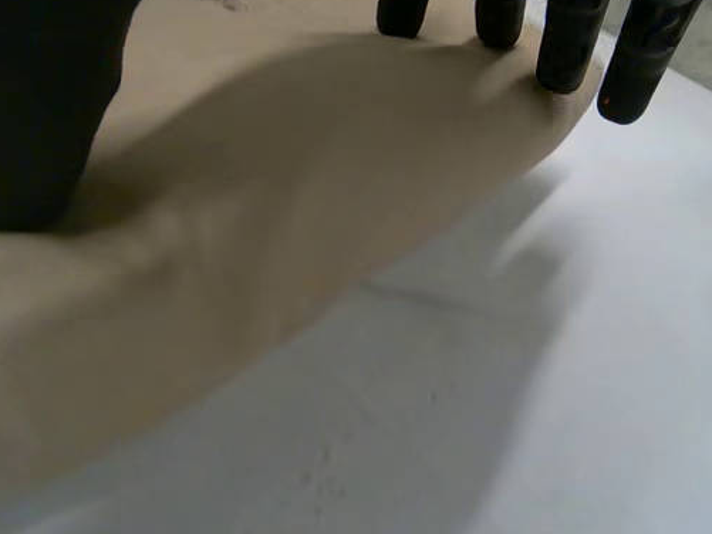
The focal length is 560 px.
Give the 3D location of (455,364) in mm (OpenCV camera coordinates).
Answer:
(27, 26, 151)

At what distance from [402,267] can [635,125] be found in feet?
0.823

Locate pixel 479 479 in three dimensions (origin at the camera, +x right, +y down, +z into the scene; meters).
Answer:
(0.028, 0.049, 0.128)

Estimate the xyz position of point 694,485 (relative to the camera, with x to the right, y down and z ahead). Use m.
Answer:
(0.090, 0.058, 0.145)

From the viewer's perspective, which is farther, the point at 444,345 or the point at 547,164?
the point at 547,164

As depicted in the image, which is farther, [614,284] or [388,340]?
[614,284]

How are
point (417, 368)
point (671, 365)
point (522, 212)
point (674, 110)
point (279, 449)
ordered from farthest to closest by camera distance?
point (674, 110), point (522, 212), point (671, 365), point (417, 368), point (279, 449)

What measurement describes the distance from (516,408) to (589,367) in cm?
3.5

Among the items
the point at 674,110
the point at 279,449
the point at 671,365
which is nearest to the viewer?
the point at 279,449

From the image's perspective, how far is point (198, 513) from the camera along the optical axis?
0.108m

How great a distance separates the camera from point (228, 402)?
0.126m

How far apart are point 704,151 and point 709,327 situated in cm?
20.7

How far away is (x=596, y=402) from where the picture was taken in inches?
6.13

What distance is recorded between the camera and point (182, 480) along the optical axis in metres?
0.112

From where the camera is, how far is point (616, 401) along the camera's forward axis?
159 mm

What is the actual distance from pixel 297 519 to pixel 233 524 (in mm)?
12

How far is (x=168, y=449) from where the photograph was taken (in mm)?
116

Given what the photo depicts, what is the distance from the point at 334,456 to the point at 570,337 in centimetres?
9.0

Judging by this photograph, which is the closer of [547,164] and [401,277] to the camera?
[401,277]

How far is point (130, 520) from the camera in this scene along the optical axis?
0.105 m

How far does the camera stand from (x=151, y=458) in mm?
114

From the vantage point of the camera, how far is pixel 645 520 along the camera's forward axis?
133mm

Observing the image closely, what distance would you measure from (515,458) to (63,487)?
9.7 centimetres
